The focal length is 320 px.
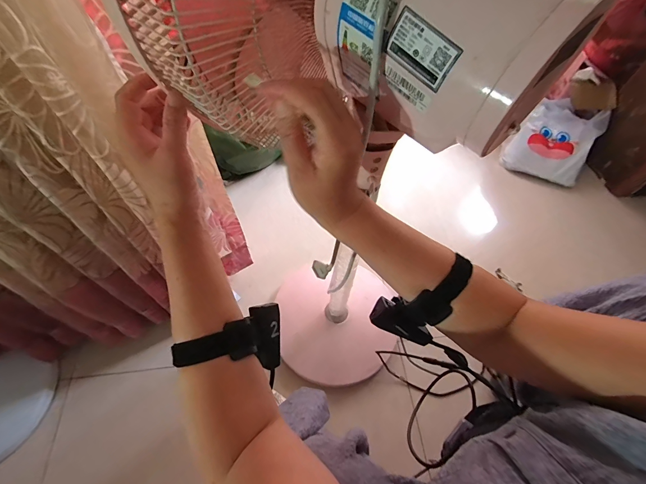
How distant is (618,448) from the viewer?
20.7 centimetres

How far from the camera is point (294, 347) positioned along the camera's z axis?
76.6cm

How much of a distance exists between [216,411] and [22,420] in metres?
0.773

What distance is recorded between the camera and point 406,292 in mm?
331

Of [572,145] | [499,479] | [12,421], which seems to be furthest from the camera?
[572,145]

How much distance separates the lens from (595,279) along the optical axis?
58.35 inches

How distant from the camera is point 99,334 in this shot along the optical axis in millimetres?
698

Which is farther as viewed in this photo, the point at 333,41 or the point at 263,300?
the point at 263,300

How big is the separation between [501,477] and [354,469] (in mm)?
121

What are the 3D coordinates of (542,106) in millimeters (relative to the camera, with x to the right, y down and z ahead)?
(858, -531, 1238)

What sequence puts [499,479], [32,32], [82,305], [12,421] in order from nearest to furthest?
1. [499,479]
2. [32,32]
3. [82,305]
4. [12,421]

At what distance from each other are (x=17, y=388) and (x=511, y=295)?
1.012m

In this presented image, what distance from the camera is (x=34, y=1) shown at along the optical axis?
29.2 cm

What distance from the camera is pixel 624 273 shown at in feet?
4.584

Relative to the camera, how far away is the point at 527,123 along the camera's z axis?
1249 millimetres

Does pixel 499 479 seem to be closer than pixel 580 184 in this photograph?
Yes

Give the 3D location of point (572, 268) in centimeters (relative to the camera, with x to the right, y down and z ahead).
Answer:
(119.0, 12.7, 150.9)

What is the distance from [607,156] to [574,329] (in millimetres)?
1464

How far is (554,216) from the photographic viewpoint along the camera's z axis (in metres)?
1.359

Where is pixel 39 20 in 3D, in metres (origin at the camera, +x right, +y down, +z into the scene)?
(-0.271, -0.212, 0.303)

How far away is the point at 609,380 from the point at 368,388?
59.1cm

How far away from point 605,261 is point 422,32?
1.712 meters
